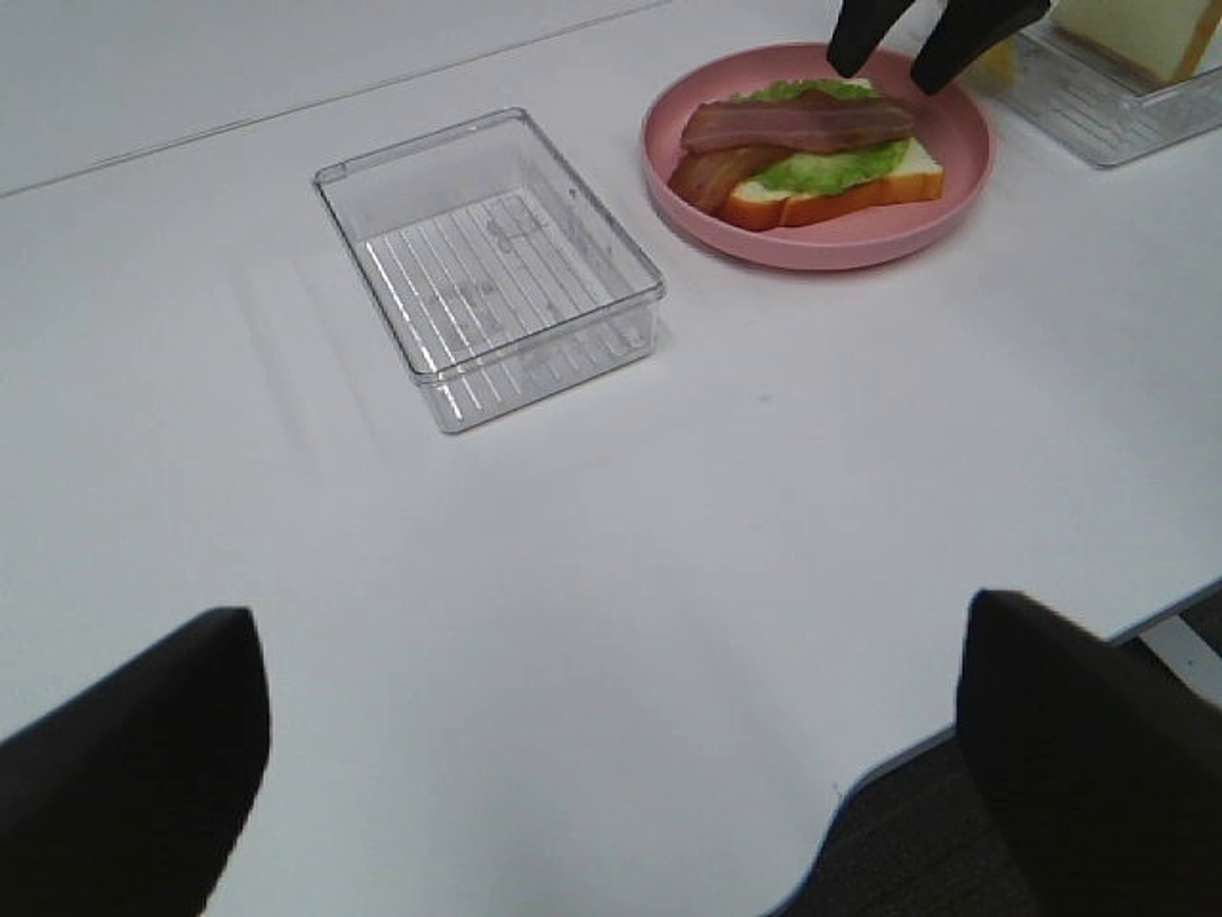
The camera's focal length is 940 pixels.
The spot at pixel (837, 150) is 0.033 metres above the table.
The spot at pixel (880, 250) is 0.019 metres above the table.
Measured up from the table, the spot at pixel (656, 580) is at 0.000 metres.
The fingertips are 0.247 metres off the table.
